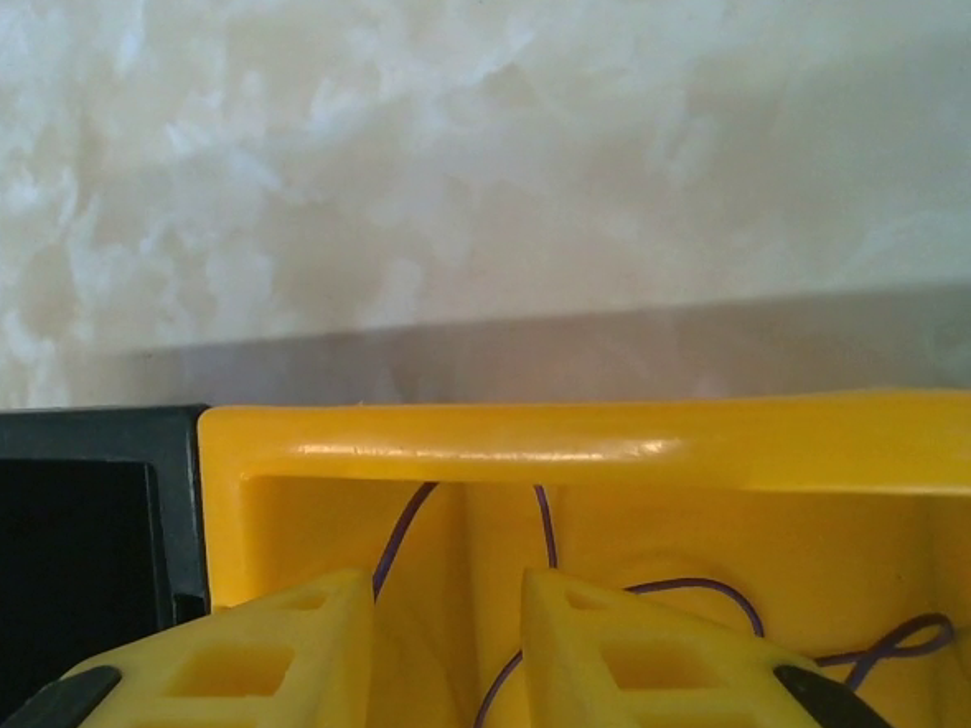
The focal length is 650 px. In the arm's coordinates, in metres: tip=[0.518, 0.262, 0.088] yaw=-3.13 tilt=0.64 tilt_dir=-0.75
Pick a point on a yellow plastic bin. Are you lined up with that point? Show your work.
Yellow plastic bin: at (823, 504)
Where the gripper would land if lowered straight down: (583, 497)
Offset right in the image ≈ 0.049 m
Offset up in the image ≈ 0.003 m
Image right, in the arm's axes = (cos(yaw), sin(yaw)) = (cos(-3.13), sin(-3.13)) = (-1.000, -0.012)
Image up, in the arm's axes = (-sin(yaw), cos(yaw)) = (0.012, -1.000)
Move = offset right × image right + offset up × image up = 0.049 × (-1.000, -0.012) + 0.003 × (0.012, -1.000) = (-0.049, -0.004) m
New position = tip + move = (0.518, 0.262) + (-0.049, -0.004) = (0.469, 0.258) m
Length of the move = √((-0.049)² + (-0.004)²) = 0.049 m
Lined up (within 0.02 m)? 0.049 ≥ 0.02, so no
